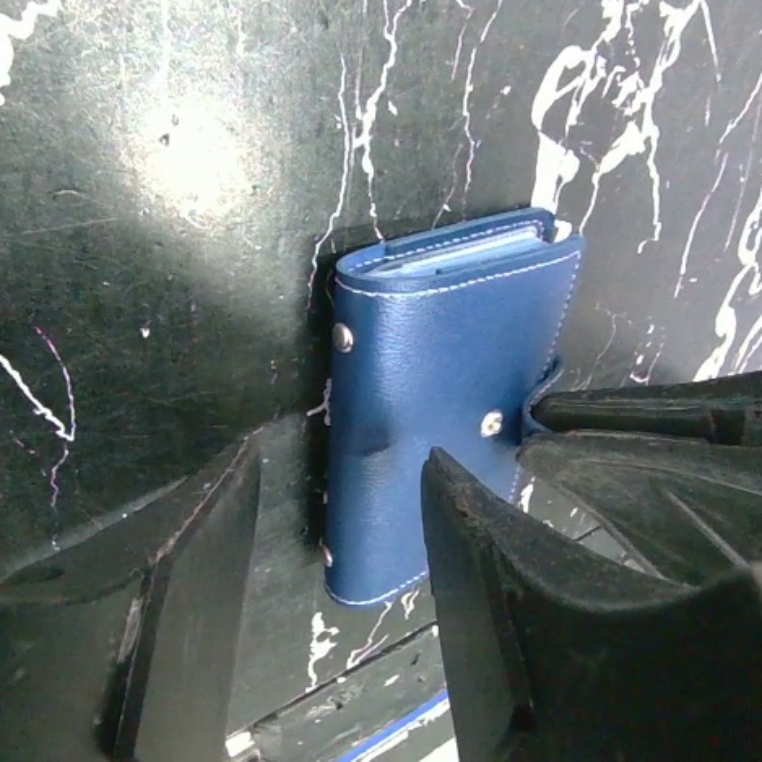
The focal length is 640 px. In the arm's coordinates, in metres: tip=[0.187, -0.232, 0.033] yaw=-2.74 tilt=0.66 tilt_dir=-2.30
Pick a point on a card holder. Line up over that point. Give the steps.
Card holder: pixel (449, 314)
Where the gripper would land: (298, 418)
Offset right in the image ≈ 0.030 m
Offset up in the image ≈ 0.030 m
Image right, in the arm's axes = (cos(yaw), sin(yaw)) = (cos(-2.74), sin(-2.74)) = (-0.920, -0.391)
Image up, in the arm's axes = (-sin(yaw), cos(yaw)) = (0.391, -0.920)
Move = offset right × image right + offset up × image up = 0.030 × (-0.920, -0.391) + 0.030 × (0.391, -0.920) = (-0.016, -0.039) m
Goal = tip + move = (0.187, -0.232) + (-0.016, -0.039) = (0.171, -0.271) m
Distance to move = √((-0.016)² + (-0.039)²) = 0.042 m
Lined up before moving (within 0.02 m)? 0.042 ≥ 0.02, so no
